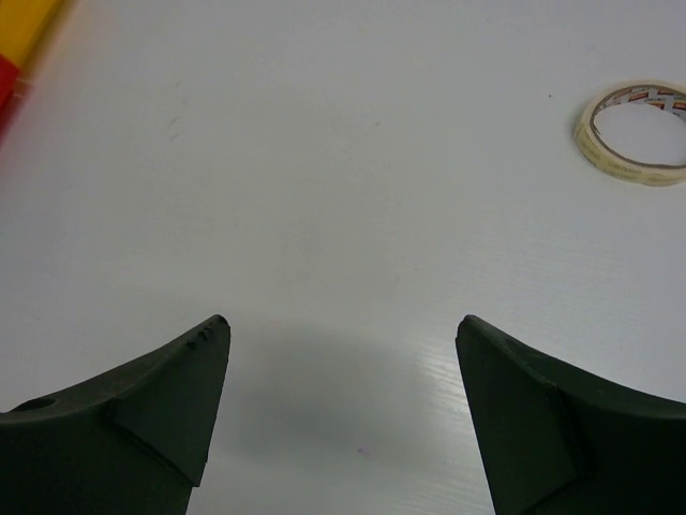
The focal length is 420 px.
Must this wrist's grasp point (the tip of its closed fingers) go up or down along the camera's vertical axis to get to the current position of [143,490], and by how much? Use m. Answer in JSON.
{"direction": "down", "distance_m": 0.024}

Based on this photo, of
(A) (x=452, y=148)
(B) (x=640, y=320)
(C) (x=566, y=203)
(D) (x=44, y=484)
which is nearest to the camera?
(D) (x=44, y=484)

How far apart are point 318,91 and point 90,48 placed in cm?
24.1

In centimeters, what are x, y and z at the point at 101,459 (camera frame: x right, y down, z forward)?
(-4.2, 3.4, 7.1)

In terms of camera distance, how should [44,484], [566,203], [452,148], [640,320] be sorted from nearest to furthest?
[44,484], [640,320], [566,203], [452,148]

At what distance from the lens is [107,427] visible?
7.3 centimetres

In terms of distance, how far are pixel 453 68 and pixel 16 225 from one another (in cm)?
40.5

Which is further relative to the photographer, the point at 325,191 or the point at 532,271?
the point at 325,191

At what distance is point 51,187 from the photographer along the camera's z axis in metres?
0.371

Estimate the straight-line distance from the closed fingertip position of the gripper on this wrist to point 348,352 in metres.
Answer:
0.163

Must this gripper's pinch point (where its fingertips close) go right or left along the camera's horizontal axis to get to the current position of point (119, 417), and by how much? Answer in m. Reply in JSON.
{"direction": "left", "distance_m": 0.040}

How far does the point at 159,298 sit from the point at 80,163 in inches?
6.10

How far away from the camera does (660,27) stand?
356 mm

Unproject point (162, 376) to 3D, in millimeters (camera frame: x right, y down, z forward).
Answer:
(-42, 26, 94)

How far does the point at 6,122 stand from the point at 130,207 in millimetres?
161

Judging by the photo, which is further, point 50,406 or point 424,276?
point 424,276

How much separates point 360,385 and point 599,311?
178mm

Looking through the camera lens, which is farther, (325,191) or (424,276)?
(325,191)

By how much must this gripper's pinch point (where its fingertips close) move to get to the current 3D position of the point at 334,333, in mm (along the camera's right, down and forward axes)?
(-8, 30, 162)

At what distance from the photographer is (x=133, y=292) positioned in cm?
33.6

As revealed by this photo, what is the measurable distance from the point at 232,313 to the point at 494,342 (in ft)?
0.809

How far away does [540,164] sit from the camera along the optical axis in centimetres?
33.2

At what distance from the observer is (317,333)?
12.29 inches

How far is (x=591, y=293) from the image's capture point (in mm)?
301

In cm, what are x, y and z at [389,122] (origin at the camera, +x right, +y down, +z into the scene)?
(3.5, -11.6, 35.6)

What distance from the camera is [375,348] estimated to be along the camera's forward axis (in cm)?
30.5

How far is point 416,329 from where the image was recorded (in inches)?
12.03
